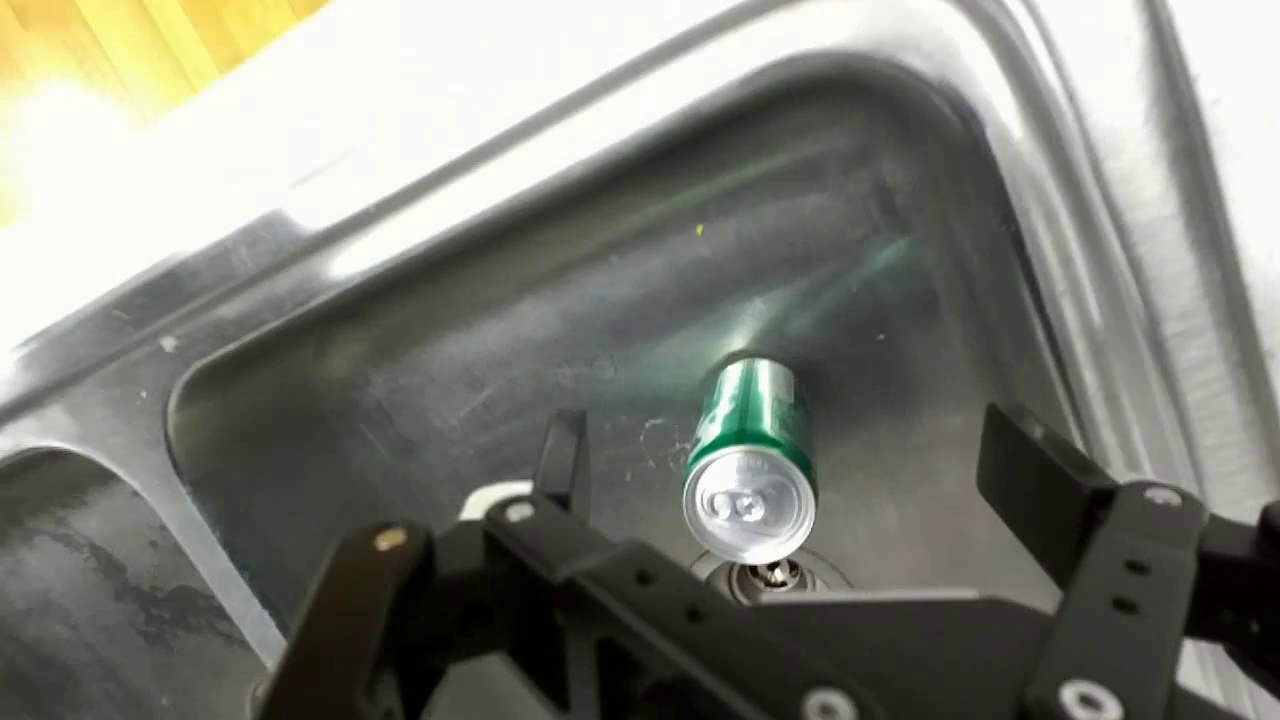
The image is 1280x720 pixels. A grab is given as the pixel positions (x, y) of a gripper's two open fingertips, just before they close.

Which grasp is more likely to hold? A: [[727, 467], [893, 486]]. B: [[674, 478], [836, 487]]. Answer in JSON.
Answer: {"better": "B", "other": "finger_hits_object"}

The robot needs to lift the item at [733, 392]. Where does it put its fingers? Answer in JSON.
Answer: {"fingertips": [[667, 458], [838, 482]]}

